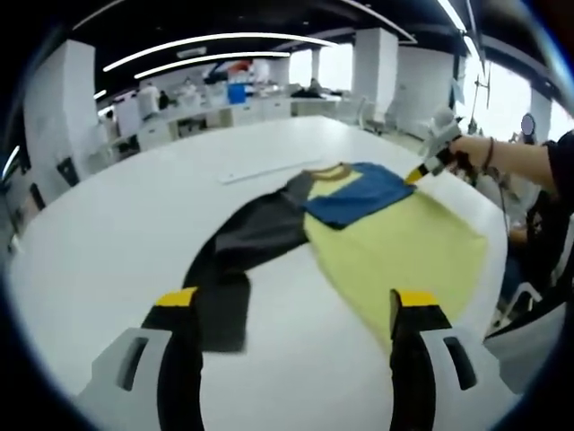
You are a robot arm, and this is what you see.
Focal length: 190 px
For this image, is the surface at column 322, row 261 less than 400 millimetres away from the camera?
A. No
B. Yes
B
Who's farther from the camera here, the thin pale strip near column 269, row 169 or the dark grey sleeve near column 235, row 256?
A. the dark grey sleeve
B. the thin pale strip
B
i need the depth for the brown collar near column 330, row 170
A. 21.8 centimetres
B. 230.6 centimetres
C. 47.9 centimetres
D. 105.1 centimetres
C
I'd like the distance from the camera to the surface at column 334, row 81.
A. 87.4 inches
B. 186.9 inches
B
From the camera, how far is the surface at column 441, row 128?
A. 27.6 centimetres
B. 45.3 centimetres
A
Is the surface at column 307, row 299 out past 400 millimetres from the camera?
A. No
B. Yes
A
